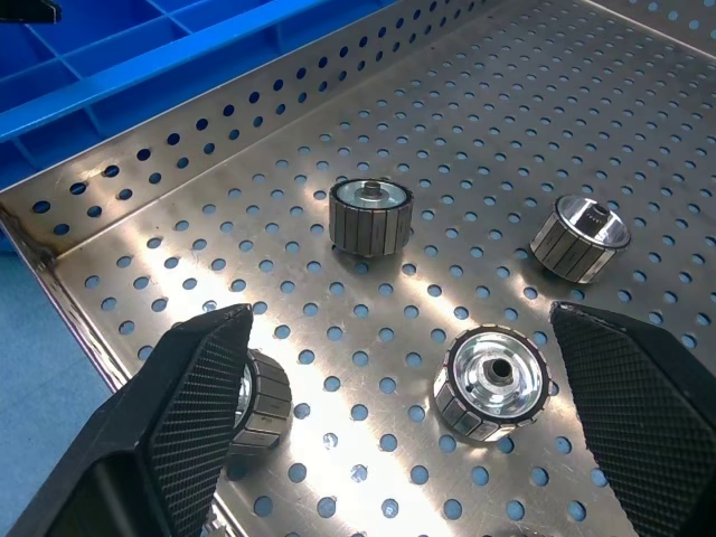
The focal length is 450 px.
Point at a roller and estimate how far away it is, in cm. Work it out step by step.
Position in the image: (492, 386)
Endpoints: (467, 435), (518, 334)
Apparent size = √((518 − 467)² + (435 − 334)²) = 113 px
Real size ≈ 4.3 cm
Depth = focal length × real size / apparent size = 450 × 4.3 / 113 = 17.1 cm
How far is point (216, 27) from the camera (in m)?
0.206
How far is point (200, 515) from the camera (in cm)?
7.3
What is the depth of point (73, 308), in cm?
19.0
